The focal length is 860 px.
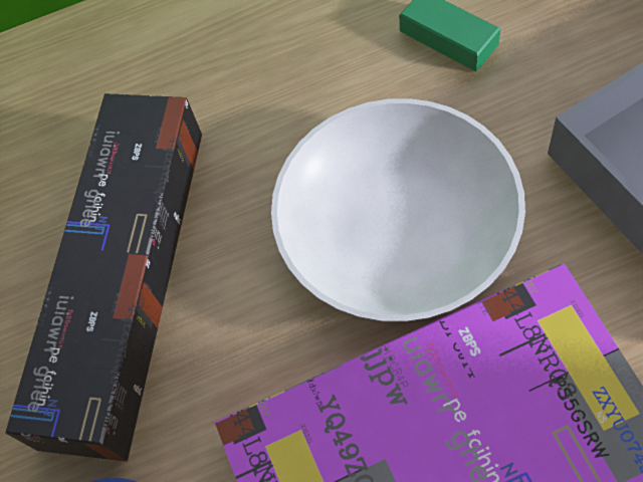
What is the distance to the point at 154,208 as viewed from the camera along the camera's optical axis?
43.7 cm

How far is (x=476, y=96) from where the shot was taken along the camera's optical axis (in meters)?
0.490

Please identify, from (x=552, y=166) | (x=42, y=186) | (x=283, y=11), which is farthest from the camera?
(x=283, y=11)

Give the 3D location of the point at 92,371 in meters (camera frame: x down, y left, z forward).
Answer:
(0.061, 0.107, 0.401)

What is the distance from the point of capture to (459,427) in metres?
0.385

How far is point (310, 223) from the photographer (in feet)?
1.493

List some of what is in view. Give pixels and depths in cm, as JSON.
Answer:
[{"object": "box", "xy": [109, 281], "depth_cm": 42.1}, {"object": "block", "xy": [450, 31], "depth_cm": 49.2}, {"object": "bowl", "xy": [398, 210], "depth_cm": 45.9}]

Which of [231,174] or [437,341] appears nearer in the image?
[437,341]

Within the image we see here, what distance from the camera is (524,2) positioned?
0.516m

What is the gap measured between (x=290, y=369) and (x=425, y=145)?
14.2 centimetres

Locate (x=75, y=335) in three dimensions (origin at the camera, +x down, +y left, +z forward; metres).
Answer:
(0.045, 0.117, 0.410)

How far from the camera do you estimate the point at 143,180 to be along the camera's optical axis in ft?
1.459

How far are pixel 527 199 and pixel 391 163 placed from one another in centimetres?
7.6

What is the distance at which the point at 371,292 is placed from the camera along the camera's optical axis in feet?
1.429

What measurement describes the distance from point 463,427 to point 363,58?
233mm

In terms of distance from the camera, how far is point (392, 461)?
0.382 meters

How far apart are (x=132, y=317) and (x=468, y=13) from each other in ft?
0.844

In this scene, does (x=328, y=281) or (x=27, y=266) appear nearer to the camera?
(x=328, y=281)
